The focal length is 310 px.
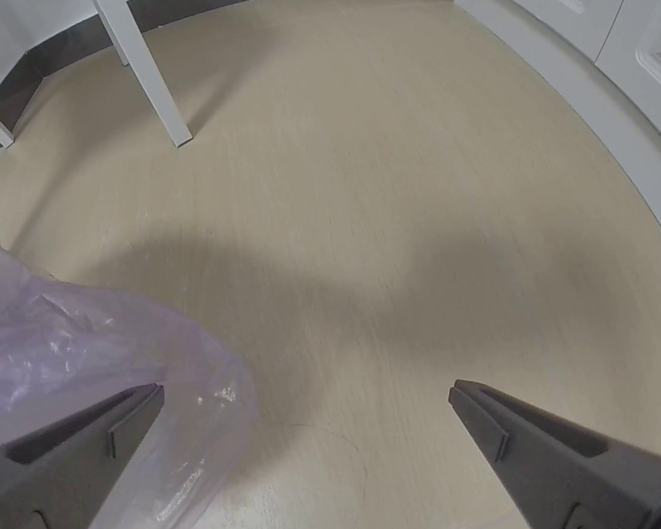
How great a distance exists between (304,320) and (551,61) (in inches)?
21.22

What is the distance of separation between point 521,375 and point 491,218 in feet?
0.523

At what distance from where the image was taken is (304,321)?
0.278 meters

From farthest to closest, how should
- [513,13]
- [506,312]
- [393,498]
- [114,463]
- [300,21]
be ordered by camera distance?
[300,21] → [513,13] → [506,312] → [393,498] → [114,463]

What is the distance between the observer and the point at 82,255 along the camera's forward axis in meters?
0.315

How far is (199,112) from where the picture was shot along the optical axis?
16.07 inches

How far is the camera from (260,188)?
340 mm

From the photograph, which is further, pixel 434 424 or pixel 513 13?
pixel 513 13

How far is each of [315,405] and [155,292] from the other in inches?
7.66

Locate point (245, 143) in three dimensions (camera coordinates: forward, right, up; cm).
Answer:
(37.3, -10.9, 15.5)

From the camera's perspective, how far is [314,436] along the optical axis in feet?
0.782

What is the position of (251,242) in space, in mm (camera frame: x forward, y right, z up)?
(313, -81, 22)

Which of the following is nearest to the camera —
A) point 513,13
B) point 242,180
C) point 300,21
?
point 242,180

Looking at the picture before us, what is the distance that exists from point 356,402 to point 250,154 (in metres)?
0.301

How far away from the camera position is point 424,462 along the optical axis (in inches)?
8.88

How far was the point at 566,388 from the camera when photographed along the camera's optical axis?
0.239 metres

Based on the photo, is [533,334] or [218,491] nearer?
[218,491]

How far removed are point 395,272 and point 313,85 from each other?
0.312m

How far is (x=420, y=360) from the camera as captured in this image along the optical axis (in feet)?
0.851

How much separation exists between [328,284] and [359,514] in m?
0.197

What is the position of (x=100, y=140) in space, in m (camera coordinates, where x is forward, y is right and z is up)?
(0.403, -0.374, 0.197)

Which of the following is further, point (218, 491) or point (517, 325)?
point (517, 325)

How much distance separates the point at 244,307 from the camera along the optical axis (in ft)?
0.934
